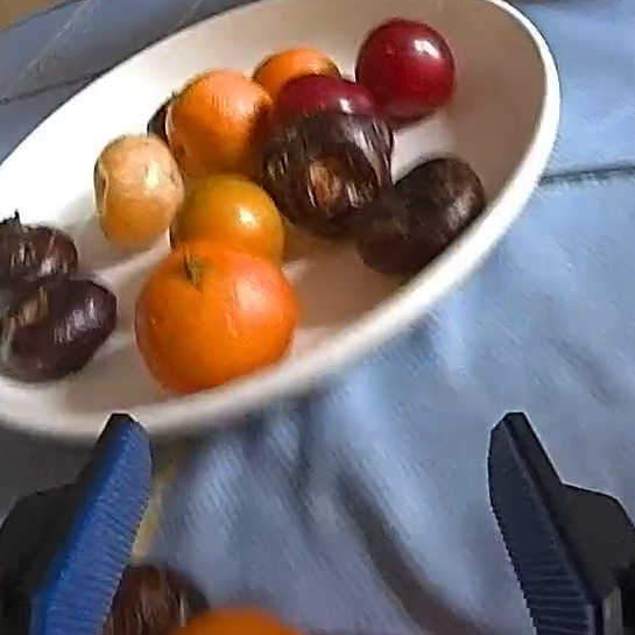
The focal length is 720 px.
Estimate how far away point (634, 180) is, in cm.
22.6
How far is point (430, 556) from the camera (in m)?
0.16
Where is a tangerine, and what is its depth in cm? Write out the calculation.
Position in the image: (216, 312)
Edges: (137, 340), (285, 279)
Span in pixels = √((285 − 137)² + (340 − 279)²) = 160 px
Actual span ≈ 4.5 cm
Distance = focal length × actual span ÷ span in pixels = 720 × 4.5 ÷ 160 = 20.2 cm
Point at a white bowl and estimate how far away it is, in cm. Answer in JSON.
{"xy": [494, 122], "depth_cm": 24.9}
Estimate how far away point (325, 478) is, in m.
0.18
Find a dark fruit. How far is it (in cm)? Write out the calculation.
Position in the image: (436, 196)
Edges: (366, 264), (472, 169)
Span in pixels = √((472 − 366)² + (264 − 169)²) = 142 px
Actual span ≈ 4.0 cm
Distance = focal length × actual span ÷ span in pixels = 720 × 4.0 ÷ 142 = 20.3 cm
